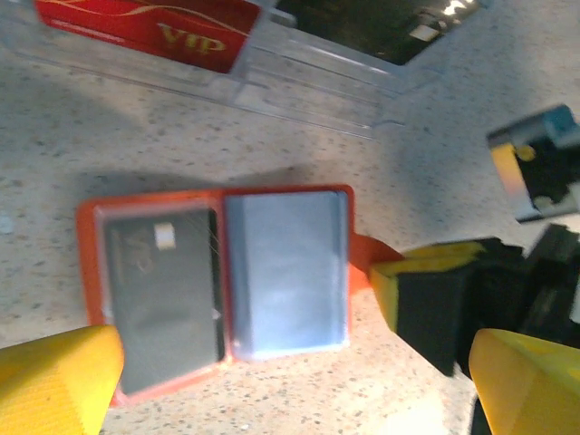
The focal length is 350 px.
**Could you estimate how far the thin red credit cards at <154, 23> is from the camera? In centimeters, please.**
About 15.2 centimeters.

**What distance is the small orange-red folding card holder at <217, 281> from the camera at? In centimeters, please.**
19.1 centimeters, roughly.

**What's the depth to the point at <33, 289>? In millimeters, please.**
Close to 167 millimeters.

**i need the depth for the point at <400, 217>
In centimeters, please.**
Its depth is about 25.0 centimeters.

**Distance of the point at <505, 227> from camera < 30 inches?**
Yes.

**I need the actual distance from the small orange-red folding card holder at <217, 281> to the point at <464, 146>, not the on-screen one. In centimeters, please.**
Straight line: 20.8 centimeters.

